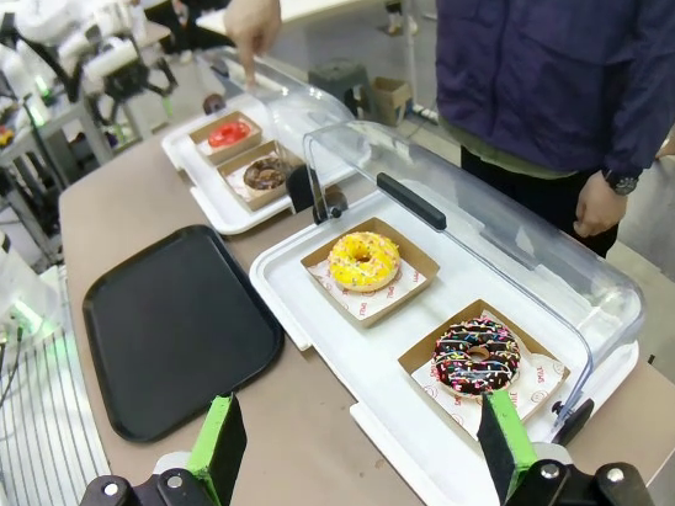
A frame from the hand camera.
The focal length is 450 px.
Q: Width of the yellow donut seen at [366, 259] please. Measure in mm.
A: 91 mm wide.
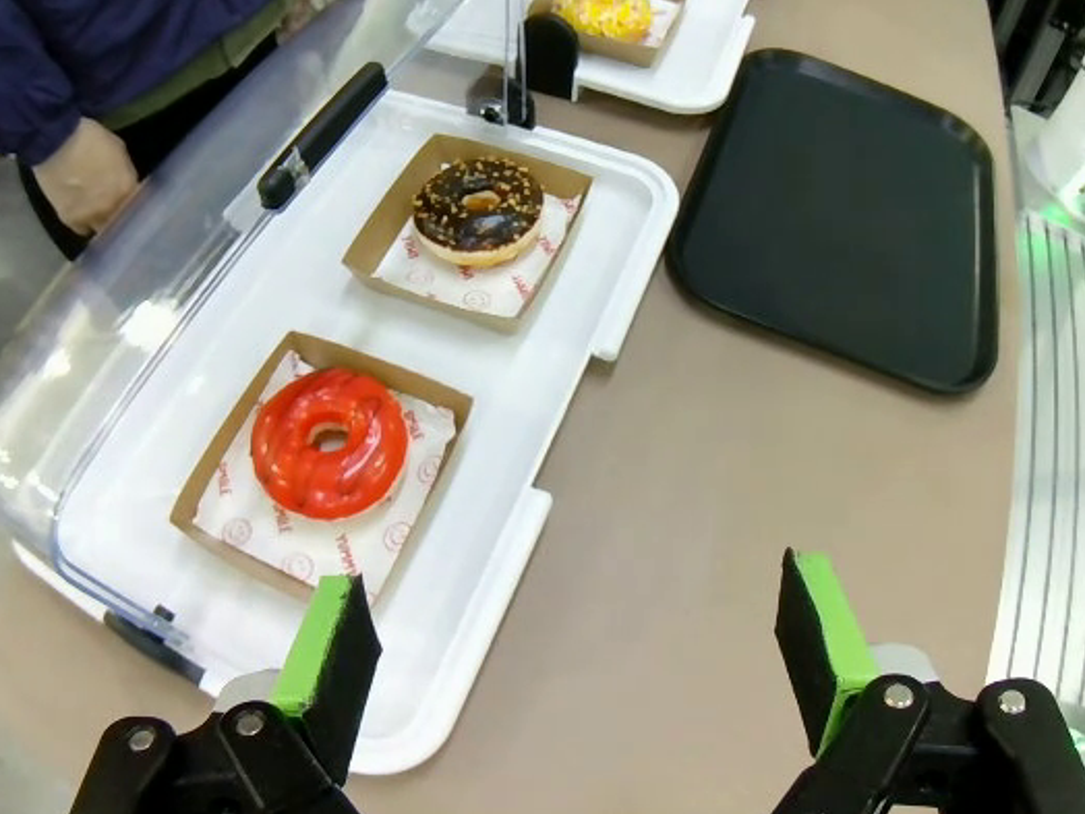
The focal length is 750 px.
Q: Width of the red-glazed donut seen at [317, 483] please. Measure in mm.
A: 90 mm wide.
